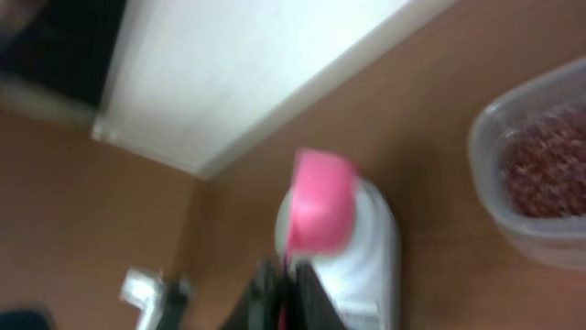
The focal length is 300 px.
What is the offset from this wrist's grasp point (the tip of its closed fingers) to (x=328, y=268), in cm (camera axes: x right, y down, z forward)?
(4.8, 9.5, 27.9)

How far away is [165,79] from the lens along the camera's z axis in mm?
735

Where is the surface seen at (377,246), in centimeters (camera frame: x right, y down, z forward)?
(10.2, 9.5, 34.8)

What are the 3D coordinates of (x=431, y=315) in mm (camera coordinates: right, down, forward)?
(141, 151, 294)

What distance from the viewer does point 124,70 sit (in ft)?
2.37

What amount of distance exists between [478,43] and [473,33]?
21 millimetres

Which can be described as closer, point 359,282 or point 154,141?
point 359,282

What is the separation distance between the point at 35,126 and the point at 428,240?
44.82 inches

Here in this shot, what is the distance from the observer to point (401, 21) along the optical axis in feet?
1.66

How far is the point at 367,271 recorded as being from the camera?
346mm

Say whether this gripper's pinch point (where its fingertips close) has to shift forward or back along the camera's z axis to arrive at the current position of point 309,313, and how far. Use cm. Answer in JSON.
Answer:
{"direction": "back", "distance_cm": 3.3}

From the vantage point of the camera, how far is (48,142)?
927 mm

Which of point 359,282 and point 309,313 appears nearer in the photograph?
point 309,313

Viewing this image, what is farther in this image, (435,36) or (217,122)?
(217,122)

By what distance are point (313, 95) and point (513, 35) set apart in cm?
37.8

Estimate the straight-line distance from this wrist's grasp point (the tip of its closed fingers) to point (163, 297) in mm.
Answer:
195

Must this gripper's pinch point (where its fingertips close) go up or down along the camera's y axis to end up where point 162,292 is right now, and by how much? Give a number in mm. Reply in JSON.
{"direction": "down", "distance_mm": 71}

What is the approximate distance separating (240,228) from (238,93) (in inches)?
13.15

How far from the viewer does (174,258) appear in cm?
100.7

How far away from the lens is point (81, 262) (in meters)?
0.88

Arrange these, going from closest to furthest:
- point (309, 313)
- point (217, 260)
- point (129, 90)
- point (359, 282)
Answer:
point (309, 313), point (359, 282), point (217, 260), point (129, 90)

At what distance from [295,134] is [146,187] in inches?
26.72

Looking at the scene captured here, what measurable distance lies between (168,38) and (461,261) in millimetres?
648

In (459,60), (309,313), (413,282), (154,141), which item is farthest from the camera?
(154,141)

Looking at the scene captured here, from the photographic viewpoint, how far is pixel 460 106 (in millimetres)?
356

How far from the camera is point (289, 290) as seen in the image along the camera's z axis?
76 millimetres

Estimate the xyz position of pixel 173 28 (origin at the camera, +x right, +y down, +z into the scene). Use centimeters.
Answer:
(-23.7, -27.5, 59.9)
